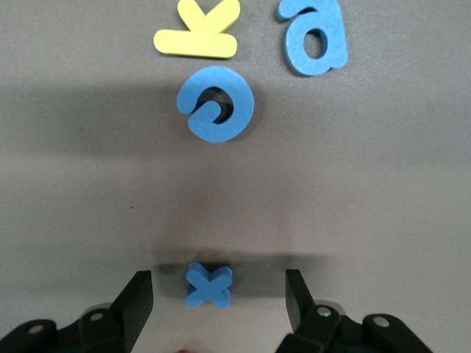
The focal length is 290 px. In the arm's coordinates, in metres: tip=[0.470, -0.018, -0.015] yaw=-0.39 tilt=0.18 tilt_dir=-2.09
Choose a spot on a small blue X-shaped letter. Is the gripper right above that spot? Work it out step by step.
Small blue X-shaped letter: at (208, 286)
Going straight down, the gripper lands at: (218, 281)
Gap right in the picture: about -0.004 m
Gap up in the picture: about 0.008 m
Picture right, in the arm's axes = (cos(yaw), sin(yaw)) = (cos(-0.39), sin(-0.39)) = (0.925, -0.380)
Picture up, in the arm's axes = (-sin(yaw), cos(yaw)) = (0.380, 0.925)
Move = gap right * picture right + gap up * picture up = -0.004 * (0.925, -0.380) + 0.008 * (0.380, 0.925) = (-0.001, 0.009) m
Goal = tip + move = (0.470, -0.018) + (-0.001, 0.009) = (0.469, -0.009) m
Length of the move = sqrt((-0.001)^2 + 0.009^2) = 0.009 m
Lined up (within 0.02 m)? 0.009 < 0.02, so yes
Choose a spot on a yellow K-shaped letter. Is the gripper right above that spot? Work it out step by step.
Yellow K-shaped letter: at (204, 40)
Going straight down, the gripper lands at: (218, 281)
Gap right in the picture: about -0.001 m
Gap up in the picture: about 0.125 m
Picture right, in the arm's axes = (cos(yaw), sin(yaw)) = (cos(-0.39), sin(-0.39)) = (0.925, -0.380)
Picture up, in the arm's axes = (-sin(yaw), cos(yaw)) = (0.380, 0.925)
Move = gap right * picture right + gap up * picture up = -0.001 * (0.925, -0.380) + 0.125 * (0.380, 0.925) = (0.047, 0.116) m
Goal = tip + move = (0.470, -0.018) + (0.047, 0.116) = (0.517, 0.098) m
Length of the move = sqrt(0.047^2 + 0.116^2) = 0.125 m
Lined up (within 0.02 m)? 0.125 >= 0.02, so no
